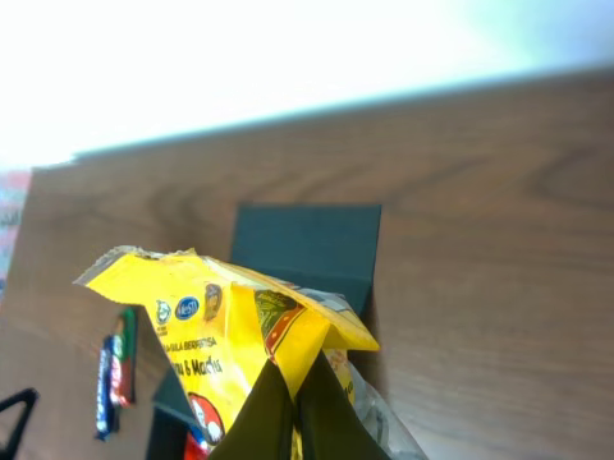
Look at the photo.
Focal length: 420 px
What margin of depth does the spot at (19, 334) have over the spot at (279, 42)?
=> 16.9 in
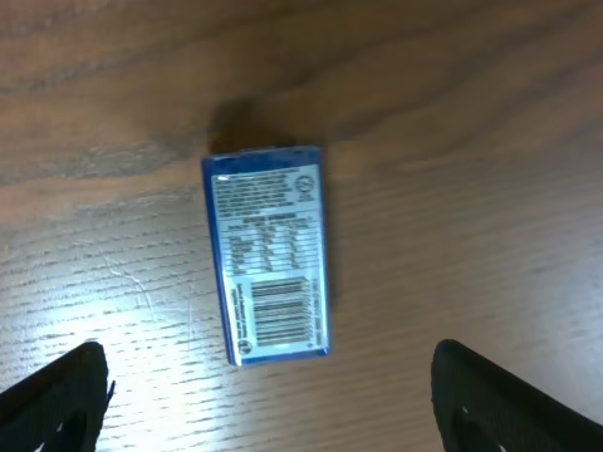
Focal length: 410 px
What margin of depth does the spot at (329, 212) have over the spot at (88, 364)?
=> 3.2 in
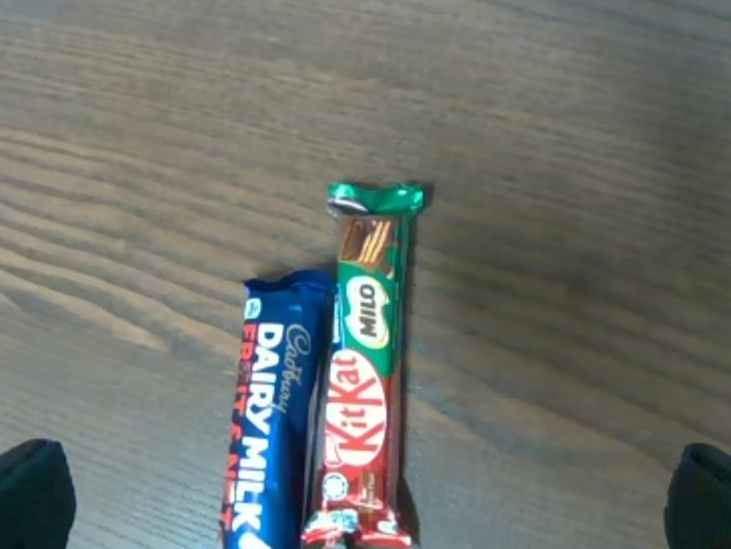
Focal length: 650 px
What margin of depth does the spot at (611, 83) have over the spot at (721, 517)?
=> 7.8 in
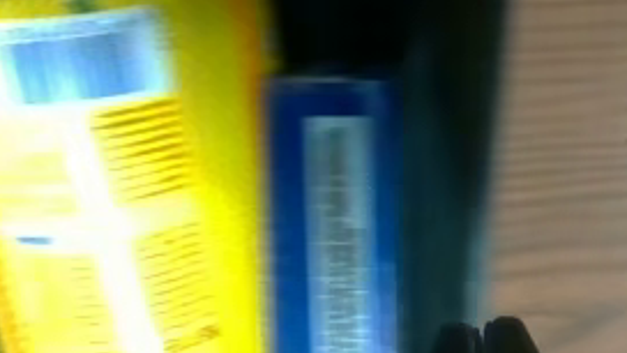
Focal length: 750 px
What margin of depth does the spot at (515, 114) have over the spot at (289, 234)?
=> 2.9 in
